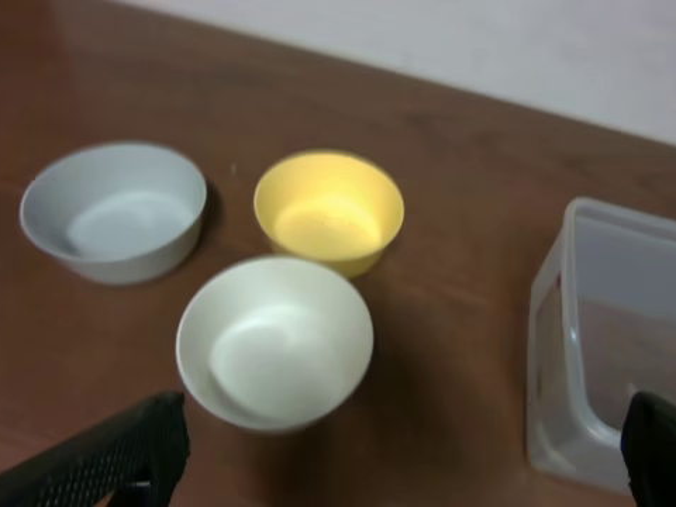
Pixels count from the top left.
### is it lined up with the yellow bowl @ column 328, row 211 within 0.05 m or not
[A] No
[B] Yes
[A]

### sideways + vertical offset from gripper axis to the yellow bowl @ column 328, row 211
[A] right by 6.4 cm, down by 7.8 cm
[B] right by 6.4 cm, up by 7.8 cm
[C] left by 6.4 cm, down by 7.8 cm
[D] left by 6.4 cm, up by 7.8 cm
[C]

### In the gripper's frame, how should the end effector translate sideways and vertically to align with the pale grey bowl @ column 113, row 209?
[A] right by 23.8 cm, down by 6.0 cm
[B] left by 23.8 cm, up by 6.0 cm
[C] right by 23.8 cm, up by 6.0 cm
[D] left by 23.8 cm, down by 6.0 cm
[D]

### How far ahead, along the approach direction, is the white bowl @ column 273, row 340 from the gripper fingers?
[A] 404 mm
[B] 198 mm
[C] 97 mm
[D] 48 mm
[B]

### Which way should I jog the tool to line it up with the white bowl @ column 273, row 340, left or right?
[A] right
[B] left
[B]

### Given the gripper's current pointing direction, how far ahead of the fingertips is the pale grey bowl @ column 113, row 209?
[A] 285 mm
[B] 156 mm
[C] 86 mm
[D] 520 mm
[A]

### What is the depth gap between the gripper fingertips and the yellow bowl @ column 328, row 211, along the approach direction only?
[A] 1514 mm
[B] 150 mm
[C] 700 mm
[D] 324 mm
[D]

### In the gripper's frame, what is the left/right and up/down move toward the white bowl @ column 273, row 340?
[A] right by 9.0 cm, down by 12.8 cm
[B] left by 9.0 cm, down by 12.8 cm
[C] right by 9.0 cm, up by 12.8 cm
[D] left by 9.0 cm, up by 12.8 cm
[B]

